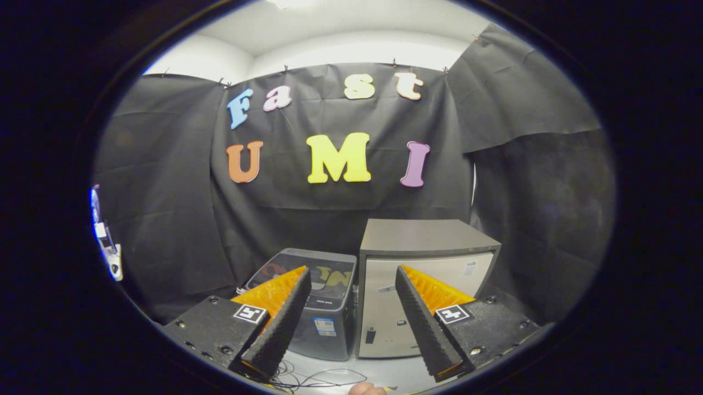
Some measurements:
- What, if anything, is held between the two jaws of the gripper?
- Nothing, it's empty
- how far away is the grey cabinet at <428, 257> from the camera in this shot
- 0.380 metres
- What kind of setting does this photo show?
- It shows an indoor space with white upper walls and black cloth hung around it.
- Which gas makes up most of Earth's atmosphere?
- Nitrogen
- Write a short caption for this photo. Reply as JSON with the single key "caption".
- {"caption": "An open gripper faces two boxy objects beneath colourful letters on a black backdrop"}
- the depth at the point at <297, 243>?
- 1.085 metres
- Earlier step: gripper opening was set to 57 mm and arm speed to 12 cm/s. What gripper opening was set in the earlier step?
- The gripper opening was set to 57 mm.
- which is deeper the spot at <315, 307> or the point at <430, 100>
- The point at <430, 100>
